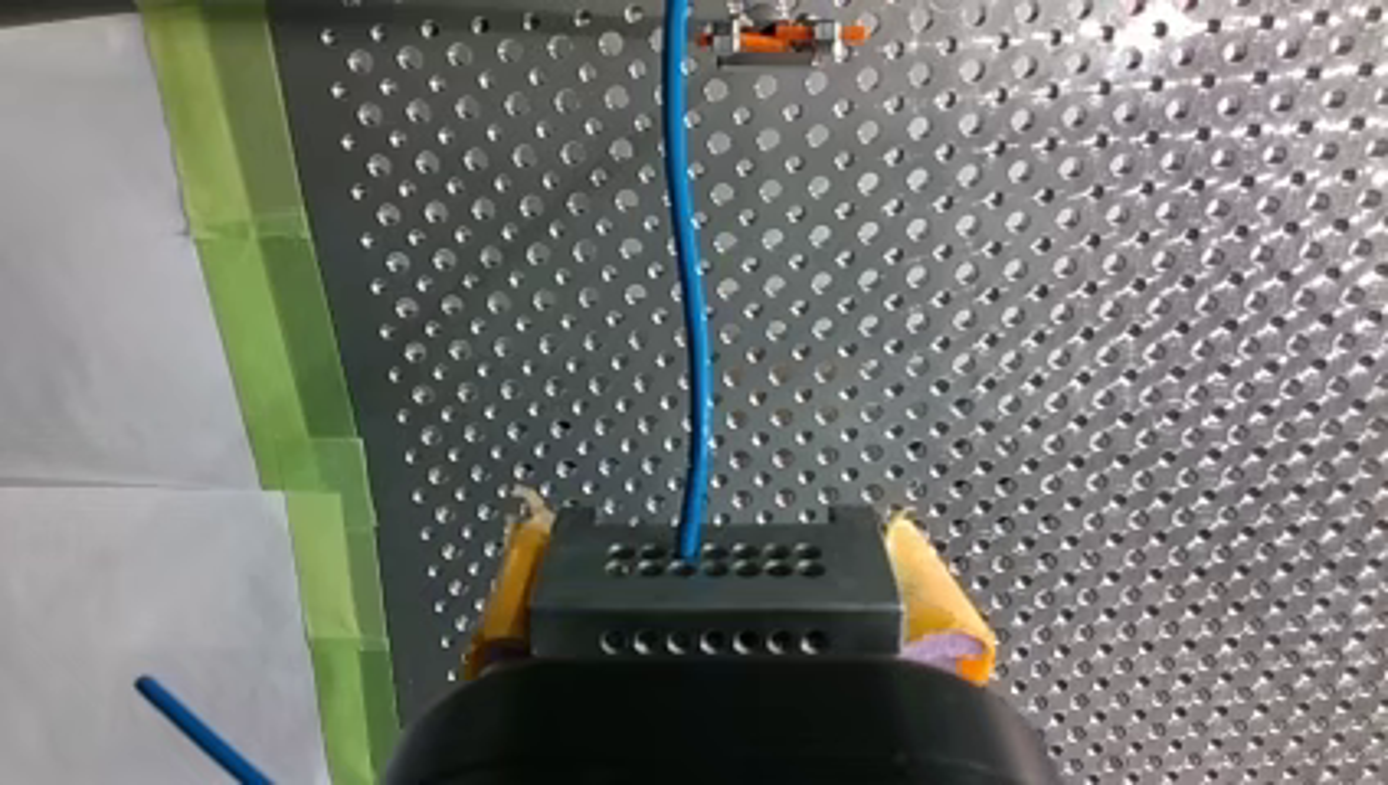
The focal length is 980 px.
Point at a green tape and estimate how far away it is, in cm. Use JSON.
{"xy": [211, 40], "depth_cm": 39.0}
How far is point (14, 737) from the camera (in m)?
0.538
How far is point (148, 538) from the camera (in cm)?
47.7
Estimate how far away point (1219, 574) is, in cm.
46.5
